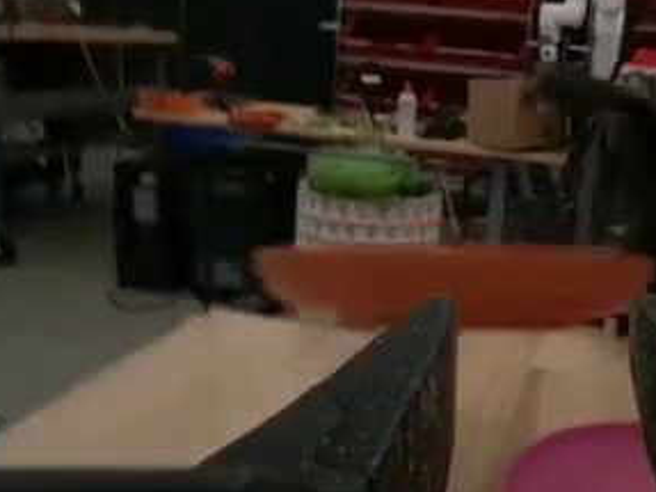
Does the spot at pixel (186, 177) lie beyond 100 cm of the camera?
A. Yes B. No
A.
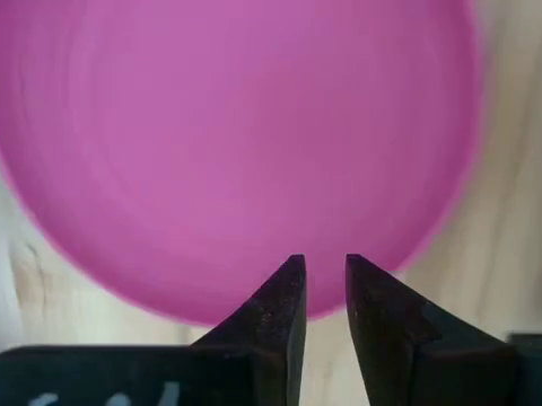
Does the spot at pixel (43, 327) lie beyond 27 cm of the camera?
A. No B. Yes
A.
